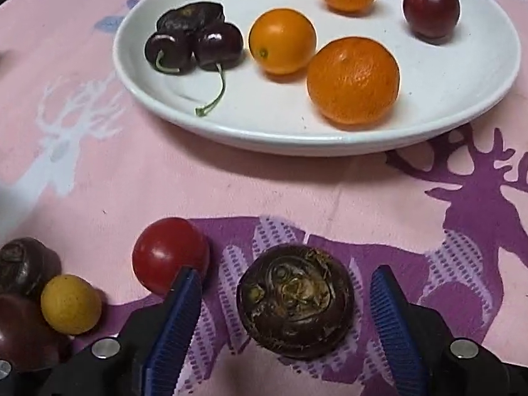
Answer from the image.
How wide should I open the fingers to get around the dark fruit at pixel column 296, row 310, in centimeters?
about 4.2 cm
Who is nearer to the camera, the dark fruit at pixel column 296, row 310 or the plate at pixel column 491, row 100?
the dark fruit
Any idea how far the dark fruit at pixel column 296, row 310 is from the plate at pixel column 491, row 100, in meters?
about 0.123 m
